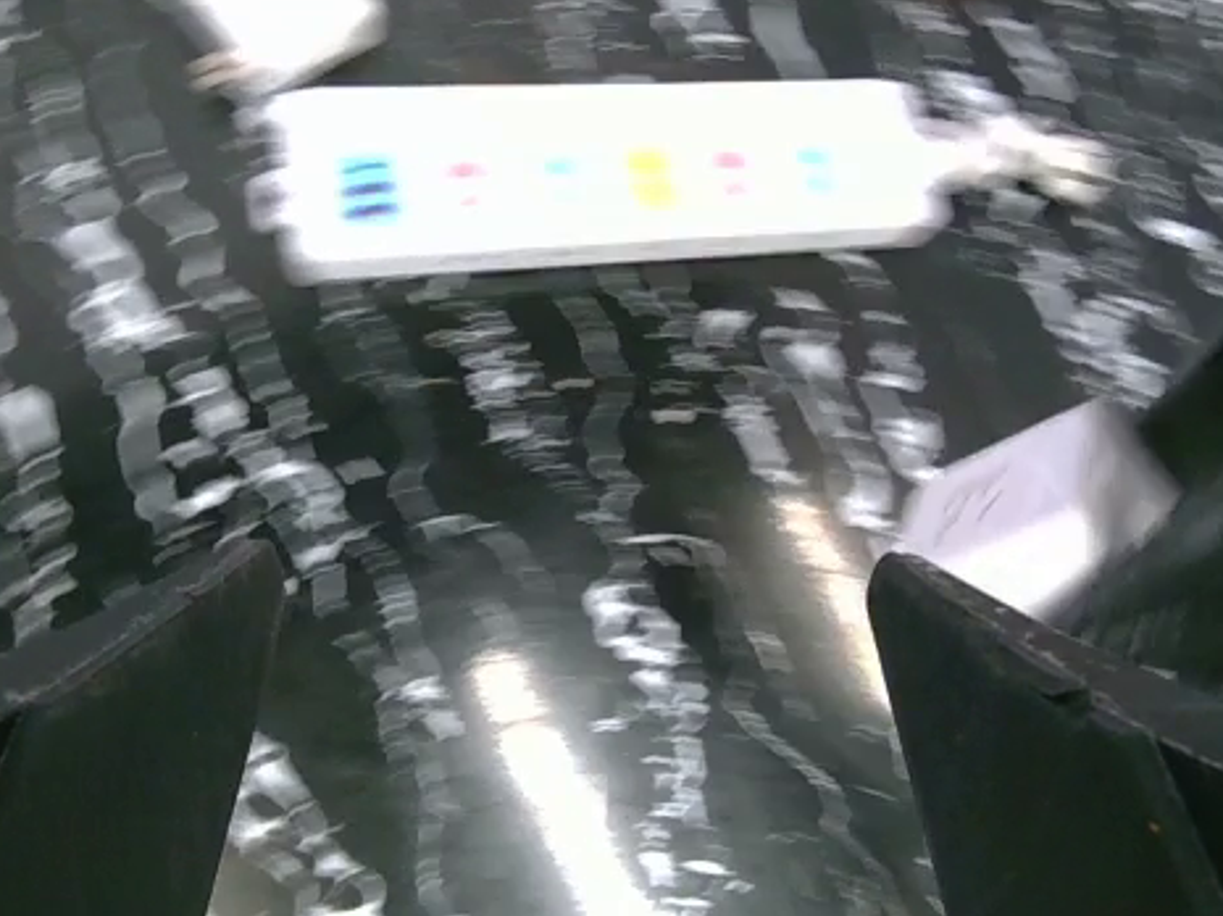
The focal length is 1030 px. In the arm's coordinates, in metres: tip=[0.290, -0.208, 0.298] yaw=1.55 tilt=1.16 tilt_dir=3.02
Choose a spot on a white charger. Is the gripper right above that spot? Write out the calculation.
White charger: at (285, 9)
Going straight down, the gripper lands at: (419, 684)
Error right in the image: about -0.077 m
Error up in the image: about 0.281 m
Image right, in the arm's axes = (cos(yaw), sin(yaw)) = (cos(1.55), sin(1.55)) = (0.021, 1.000)
Image up, in the arm's axes = (-sin(yaw), cos(yaw)) = (-1.000, 0.021)
Move = error right * image right + error up * image up = -0.077 * (0.021, 1.000) + 0.281 * (-1.000, 0.021) = (-0.283, -0.071) m
Goal = tip + move = (0.290, -0.208) + (-0.283, -0.071) = (0.007, -0.279) m
Length of the move = sqrt((-0.283)^2 + (-0.071)^2) = 0.292 m
Lined up (within 0.02 m)? 0.292 >= 0.02, so no
